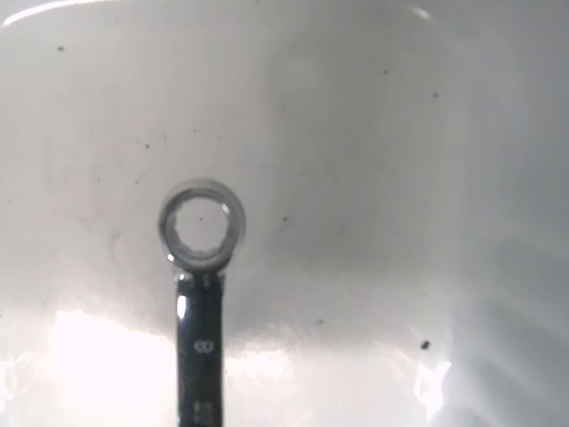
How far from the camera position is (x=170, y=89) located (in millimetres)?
99

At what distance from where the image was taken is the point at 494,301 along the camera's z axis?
0.433 ft

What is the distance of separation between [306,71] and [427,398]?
96 mm

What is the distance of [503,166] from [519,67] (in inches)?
0.85

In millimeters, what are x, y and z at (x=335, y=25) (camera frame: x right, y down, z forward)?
(10, -40, 103)

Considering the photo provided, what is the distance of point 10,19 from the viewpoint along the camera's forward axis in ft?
0.284

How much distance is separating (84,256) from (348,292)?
0.073 meters

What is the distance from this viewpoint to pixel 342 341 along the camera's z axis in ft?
0.421

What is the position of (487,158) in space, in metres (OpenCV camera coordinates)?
(0.047, -0.012, 0.119)

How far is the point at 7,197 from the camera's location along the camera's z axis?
3.86 inches

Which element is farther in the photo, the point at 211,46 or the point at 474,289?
the point at 474,289

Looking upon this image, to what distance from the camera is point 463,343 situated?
0.442 ft

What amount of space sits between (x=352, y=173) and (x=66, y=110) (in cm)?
7.2

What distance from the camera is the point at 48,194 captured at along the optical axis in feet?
0.328

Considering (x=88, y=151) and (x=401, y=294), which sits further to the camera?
(x=401, y=294)

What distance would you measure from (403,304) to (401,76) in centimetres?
5.7

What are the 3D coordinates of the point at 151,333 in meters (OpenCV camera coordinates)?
(-0.038, 0.032, 0.116)

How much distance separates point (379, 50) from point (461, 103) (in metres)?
0.023

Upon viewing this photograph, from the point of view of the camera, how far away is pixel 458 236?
12.4cm

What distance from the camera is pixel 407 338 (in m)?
0.131
